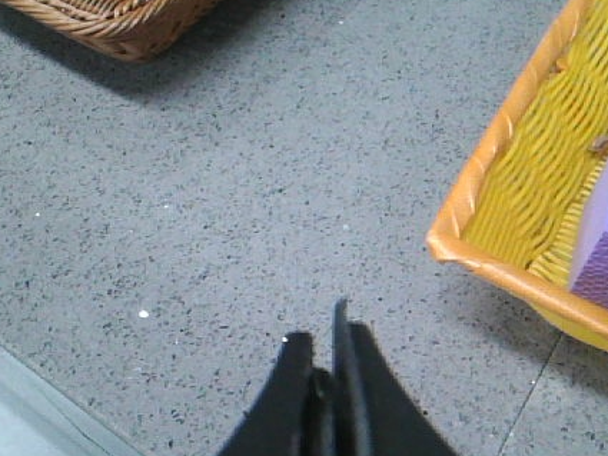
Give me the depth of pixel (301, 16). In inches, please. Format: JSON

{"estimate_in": 18.9}

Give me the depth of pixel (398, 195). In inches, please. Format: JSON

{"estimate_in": 15.3}

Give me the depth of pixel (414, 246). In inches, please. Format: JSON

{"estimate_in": 14.5}

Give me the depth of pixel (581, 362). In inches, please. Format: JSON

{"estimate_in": 12.8}

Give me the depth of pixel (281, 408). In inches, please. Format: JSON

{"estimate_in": 3.5}

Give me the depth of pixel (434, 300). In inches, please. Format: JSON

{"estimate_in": 13.7}

